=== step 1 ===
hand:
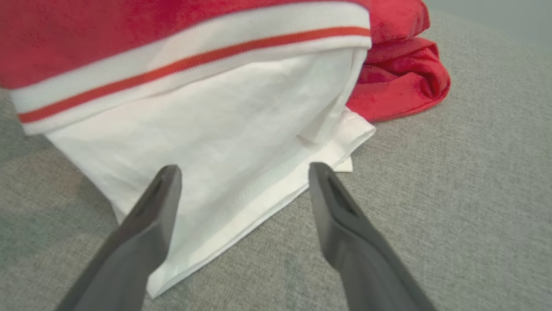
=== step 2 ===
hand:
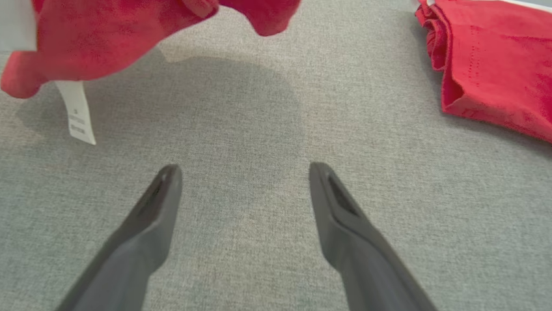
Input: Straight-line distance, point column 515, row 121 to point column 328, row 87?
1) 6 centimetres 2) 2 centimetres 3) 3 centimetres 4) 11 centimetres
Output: 4)
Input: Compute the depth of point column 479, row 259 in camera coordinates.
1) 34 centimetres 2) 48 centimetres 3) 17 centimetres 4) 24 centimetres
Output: 3)
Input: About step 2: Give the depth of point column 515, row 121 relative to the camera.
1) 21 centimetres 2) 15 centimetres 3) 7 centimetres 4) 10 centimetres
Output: 1)
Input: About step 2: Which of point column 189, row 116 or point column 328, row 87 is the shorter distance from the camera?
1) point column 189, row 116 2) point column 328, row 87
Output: 1)
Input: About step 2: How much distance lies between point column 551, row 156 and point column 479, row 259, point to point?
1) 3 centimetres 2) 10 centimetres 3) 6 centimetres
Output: 2)
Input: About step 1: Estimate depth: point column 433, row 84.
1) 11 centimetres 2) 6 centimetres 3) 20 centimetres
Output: 3)
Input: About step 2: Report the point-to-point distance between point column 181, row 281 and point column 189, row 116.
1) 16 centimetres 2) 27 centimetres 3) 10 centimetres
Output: 3)
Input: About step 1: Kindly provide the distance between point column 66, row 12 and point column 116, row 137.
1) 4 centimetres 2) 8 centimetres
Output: 1)
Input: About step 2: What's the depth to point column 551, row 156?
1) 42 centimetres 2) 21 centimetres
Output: 2)
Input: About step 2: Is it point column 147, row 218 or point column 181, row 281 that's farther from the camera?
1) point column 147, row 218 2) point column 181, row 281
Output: 2)
